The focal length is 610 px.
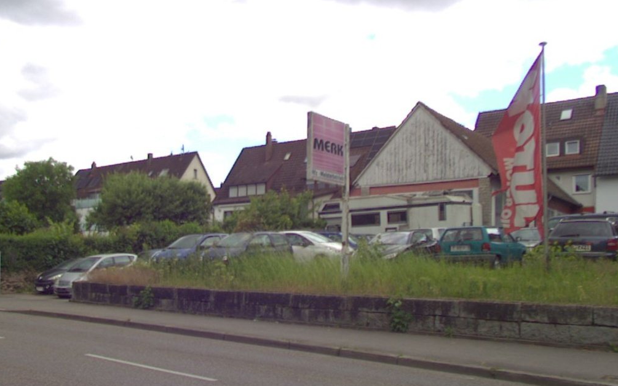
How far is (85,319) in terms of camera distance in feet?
47.7

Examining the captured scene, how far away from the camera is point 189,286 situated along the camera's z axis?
1592 cm

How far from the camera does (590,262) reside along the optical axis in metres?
14.2

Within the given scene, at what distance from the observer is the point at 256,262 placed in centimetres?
1686

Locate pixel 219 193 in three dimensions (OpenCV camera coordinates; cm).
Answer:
(-874, 6, 5943)

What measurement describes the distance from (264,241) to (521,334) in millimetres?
7910

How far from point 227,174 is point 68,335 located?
4983cm

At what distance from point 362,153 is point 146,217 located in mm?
24653

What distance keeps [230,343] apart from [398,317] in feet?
10.9

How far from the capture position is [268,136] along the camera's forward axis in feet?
197

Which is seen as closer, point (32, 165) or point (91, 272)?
point (91, 272)

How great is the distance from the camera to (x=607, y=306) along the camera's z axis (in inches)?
413

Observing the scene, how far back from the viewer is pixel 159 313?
15.6 meters

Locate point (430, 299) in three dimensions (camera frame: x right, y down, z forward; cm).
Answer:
(223, 195, 1195)

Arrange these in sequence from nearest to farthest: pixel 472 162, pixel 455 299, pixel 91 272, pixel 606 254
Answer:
pixel 455 299 < pixel 606 254 < pixel 91 272 < pixel 472 162

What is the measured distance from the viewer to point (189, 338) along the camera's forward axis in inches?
458

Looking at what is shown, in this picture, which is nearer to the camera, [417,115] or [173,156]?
[417,115]

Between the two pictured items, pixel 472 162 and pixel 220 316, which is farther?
pixel 472 162

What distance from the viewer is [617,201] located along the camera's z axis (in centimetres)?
4374

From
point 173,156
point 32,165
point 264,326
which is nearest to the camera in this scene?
point 264,326

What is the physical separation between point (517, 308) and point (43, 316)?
1178 cm

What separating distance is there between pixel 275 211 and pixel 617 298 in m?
31.0

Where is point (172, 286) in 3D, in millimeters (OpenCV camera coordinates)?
(-3698, 2465, 16257)
